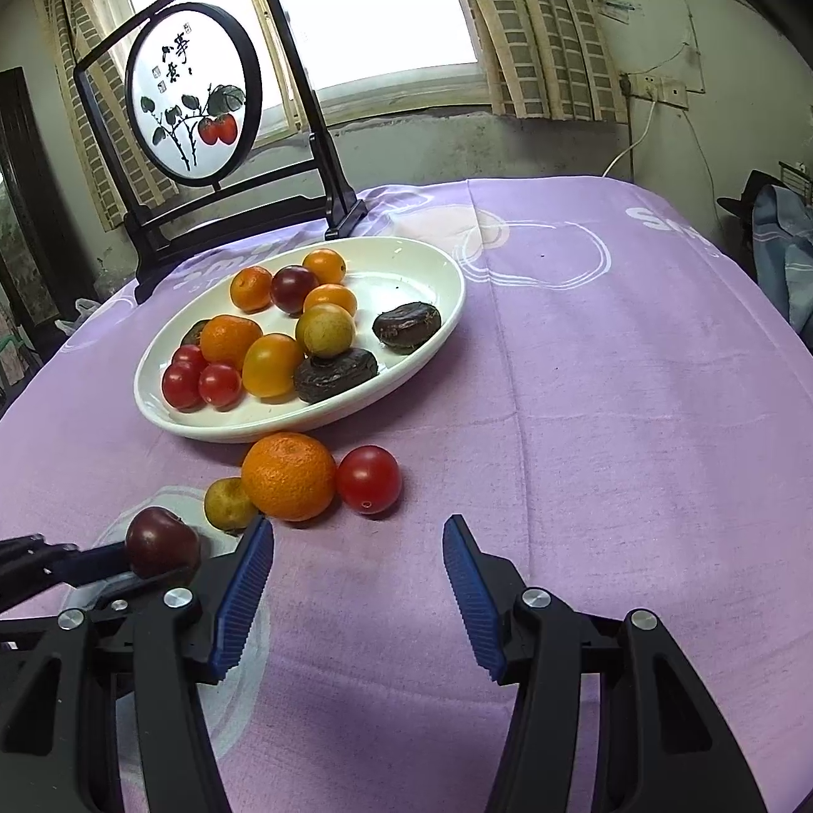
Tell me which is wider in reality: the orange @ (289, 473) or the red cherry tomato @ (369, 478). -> orange
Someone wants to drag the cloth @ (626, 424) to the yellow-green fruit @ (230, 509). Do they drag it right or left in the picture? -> left
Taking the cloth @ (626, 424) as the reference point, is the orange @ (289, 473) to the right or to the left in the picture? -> left
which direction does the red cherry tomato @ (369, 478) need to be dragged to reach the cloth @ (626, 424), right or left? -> right
